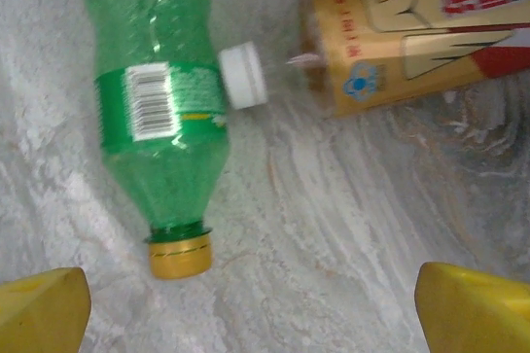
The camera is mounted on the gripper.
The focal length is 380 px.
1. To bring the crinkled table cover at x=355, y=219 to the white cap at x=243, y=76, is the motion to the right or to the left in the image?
left
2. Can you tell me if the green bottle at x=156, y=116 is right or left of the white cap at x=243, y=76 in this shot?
left
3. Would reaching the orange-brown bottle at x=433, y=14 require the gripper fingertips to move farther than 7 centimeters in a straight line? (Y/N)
Y
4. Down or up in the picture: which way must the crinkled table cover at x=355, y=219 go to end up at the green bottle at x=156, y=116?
up
